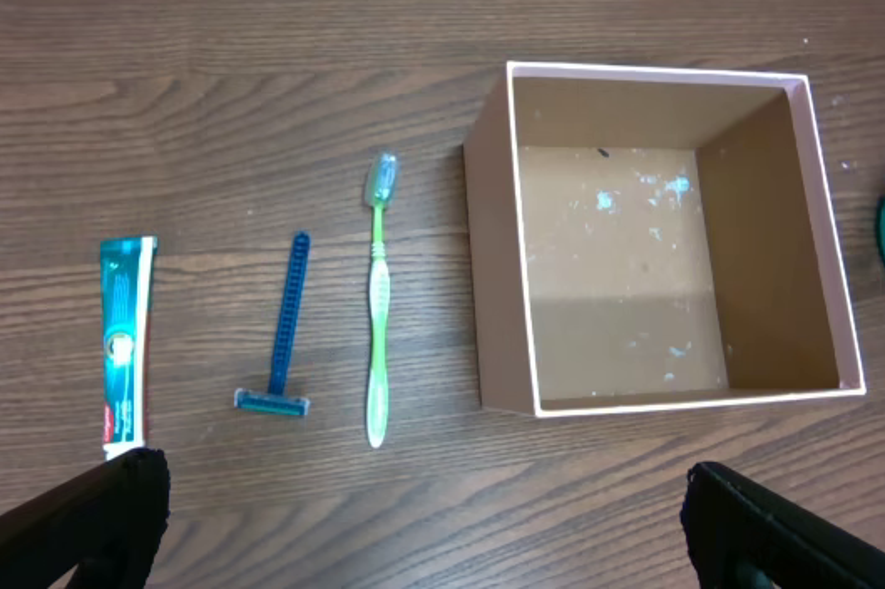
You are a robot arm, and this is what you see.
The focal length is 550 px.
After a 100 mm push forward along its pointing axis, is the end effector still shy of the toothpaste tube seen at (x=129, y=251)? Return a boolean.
True

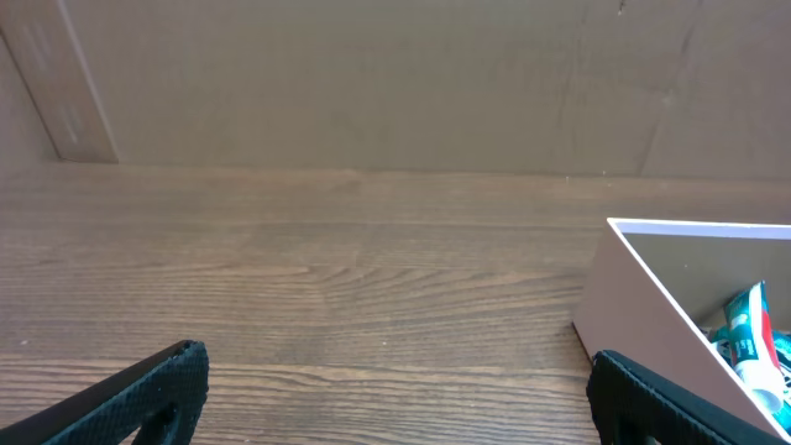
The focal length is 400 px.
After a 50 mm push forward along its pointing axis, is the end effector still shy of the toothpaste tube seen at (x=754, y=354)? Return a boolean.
True

